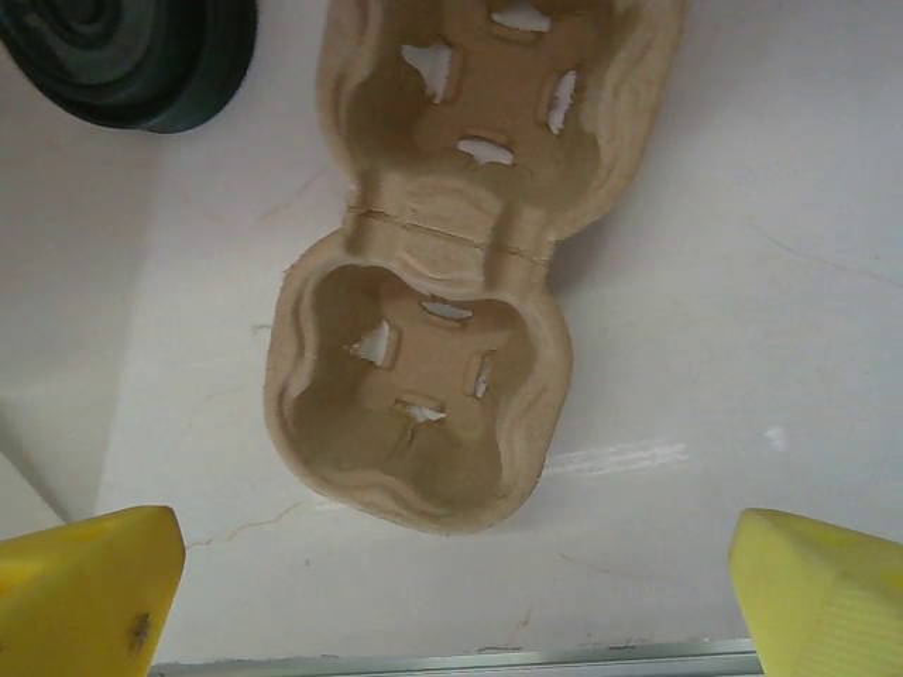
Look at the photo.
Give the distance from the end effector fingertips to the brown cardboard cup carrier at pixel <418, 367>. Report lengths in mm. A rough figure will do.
The fingertips are 141 mm from the brown cardboard cup carrier at pixel <418, 367>.

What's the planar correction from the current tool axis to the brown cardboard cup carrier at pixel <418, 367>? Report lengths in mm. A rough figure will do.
The sideways and vertical offset from the gripper's axis to the brown cardboard cup carrier at pixel <418, 367> is 15 mm to the left and 43 mm down.

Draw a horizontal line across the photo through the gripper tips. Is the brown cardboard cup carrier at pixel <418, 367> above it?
Yes.

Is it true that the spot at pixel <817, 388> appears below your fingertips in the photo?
No.

